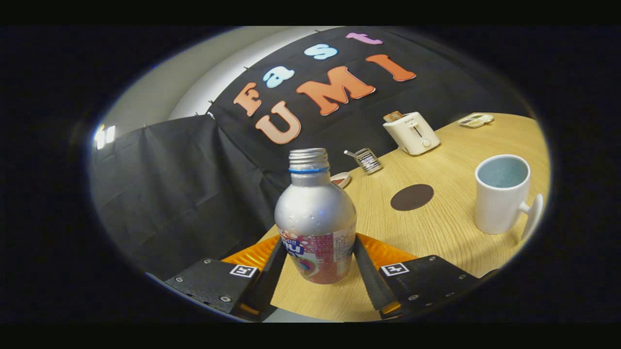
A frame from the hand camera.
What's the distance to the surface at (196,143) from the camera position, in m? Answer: 1.096 metres.
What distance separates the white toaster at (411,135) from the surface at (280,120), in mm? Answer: 941 millimetres.
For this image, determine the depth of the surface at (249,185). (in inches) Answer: 54.4 inches.
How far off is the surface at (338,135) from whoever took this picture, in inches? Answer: 38.6 inches.
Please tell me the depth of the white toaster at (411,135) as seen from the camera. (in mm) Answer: 472 millimetres.
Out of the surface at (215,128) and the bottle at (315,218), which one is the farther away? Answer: The surface at (215,128).
